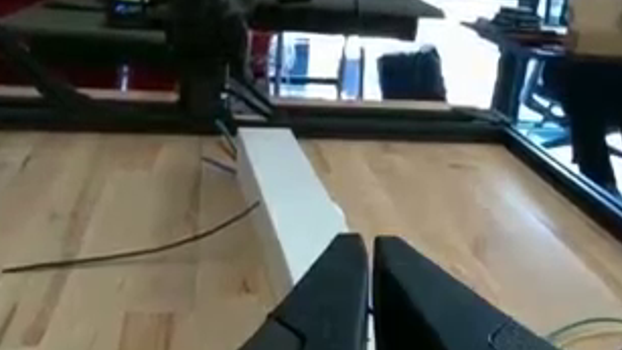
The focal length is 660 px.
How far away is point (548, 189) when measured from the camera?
0.674 m

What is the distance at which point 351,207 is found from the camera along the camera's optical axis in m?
0.596

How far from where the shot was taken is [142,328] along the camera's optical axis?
0.406 meters

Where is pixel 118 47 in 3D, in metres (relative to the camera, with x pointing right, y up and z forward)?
(-0.316, 0.210, 1.074)

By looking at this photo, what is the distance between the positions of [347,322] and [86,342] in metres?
0.355

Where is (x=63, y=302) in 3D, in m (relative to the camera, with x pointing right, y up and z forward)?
(-0.159, -0.082, 0.426)

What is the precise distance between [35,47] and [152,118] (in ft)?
1.594

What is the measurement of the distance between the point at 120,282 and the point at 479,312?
41.0 cm

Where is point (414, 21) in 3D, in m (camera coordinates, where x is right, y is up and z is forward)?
(0.184, 0.274, 1.164)

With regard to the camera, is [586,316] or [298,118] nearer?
[586,316]

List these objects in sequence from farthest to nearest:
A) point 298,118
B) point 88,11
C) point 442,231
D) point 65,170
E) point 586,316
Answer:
1. point 88,11
2. point 298,118
3. point 65,170
4. point 442,231
5. point 586,316

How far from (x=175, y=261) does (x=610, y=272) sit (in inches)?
13.23

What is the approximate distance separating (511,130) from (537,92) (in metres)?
2.474

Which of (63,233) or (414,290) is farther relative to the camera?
(63,233)

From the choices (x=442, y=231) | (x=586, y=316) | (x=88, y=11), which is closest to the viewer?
(x=586, y=316)

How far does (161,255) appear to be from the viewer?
48.9 centimetres

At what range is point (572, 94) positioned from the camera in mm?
2846

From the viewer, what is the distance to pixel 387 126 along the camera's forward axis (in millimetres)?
798

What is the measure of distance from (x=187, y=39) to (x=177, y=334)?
39.0cm

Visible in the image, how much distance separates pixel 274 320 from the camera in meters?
0.073

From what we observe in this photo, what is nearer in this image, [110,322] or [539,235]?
[110,322]

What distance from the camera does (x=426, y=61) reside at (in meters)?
3.177

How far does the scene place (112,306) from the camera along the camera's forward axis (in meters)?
0.427
